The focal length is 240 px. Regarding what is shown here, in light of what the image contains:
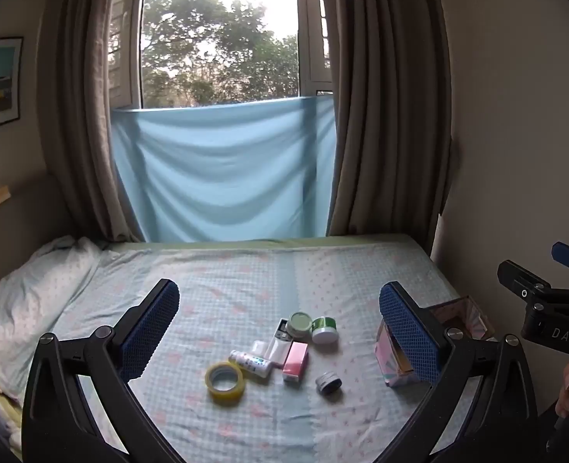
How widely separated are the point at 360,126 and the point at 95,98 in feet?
3.715

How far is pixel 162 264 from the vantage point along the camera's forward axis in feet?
3.300

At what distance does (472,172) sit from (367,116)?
53.7cm

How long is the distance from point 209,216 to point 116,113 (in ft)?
2.457

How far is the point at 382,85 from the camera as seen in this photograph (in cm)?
73.4

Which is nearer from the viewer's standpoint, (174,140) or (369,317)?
(369,317)

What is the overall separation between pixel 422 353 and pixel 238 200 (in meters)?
1.167

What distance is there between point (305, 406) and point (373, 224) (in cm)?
88.5

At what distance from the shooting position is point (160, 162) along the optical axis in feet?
3.472

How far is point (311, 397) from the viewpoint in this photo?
502 mm

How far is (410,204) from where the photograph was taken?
106.4 centimetres

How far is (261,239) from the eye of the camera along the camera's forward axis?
4.259 feet

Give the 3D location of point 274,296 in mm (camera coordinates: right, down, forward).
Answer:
(-36, 235, 838)

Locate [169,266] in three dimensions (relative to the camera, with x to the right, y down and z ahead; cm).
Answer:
(-52.9, 16.7, 99.3)

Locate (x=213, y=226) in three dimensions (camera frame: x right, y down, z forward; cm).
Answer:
(-38.8, -2.4, 125.6)

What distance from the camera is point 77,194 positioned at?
89.5cm

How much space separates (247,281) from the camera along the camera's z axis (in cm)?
91.3

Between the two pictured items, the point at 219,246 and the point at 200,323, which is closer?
the point at 200,323

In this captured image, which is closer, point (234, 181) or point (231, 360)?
point (231, 360)

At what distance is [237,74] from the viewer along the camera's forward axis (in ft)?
2.855

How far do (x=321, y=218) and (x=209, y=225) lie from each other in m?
0.607
